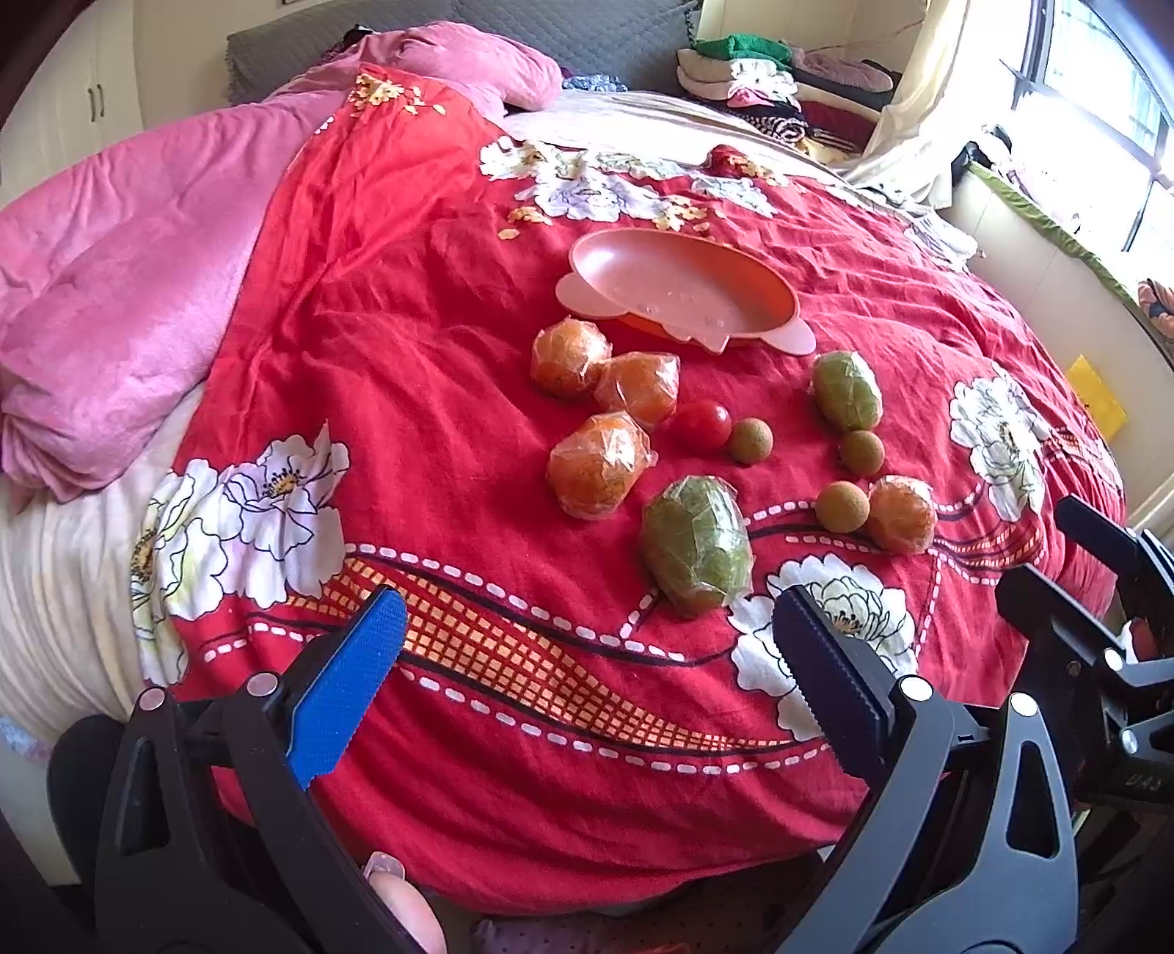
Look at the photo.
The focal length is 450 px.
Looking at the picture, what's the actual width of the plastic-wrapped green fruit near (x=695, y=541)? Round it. 4 cm
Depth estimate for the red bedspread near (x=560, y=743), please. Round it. 14 cm
